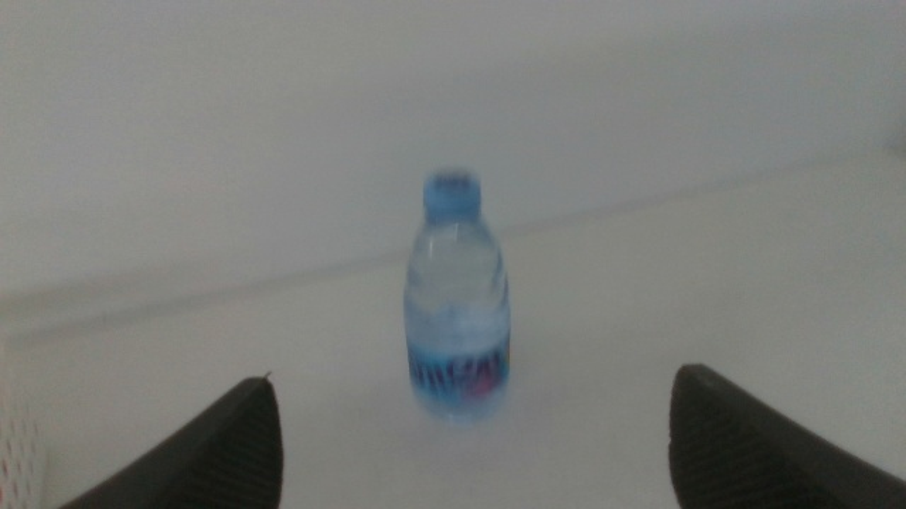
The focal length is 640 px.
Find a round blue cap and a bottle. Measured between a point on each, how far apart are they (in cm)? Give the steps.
Round blue cap: at (450, 184), depth ~ 34.6 cm
Bottle: at (450, 386), depth ~ 39.2 cm
Difference in the image plane ~ 11.9 cm
Depth difference = 39.2 - 34.6 = 4.6 cm
Straight-line distance = sqrt(difference in the image plane**2 + depth difference**2) = sqrt(11.9**2 + 4.6**2) = 12.8 cm
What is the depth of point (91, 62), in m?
0.423
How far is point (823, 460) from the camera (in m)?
0.082
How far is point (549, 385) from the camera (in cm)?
45.6
